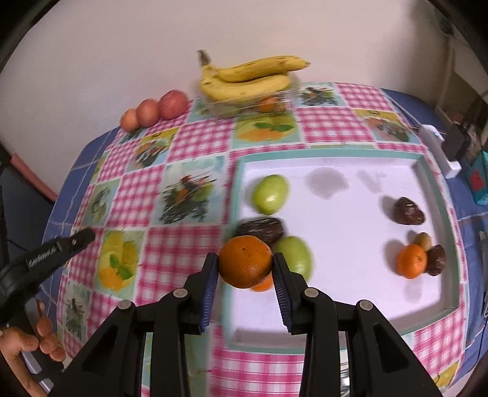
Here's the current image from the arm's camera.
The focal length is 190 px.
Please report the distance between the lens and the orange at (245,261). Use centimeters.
It's roughly 10.5 cm from the lens.
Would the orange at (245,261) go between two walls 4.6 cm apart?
yep
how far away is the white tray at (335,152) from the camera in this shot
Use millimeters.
Looks like 221 mm.
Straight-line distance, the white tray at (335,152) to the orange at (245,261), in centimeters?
It's about 19.9 cm.
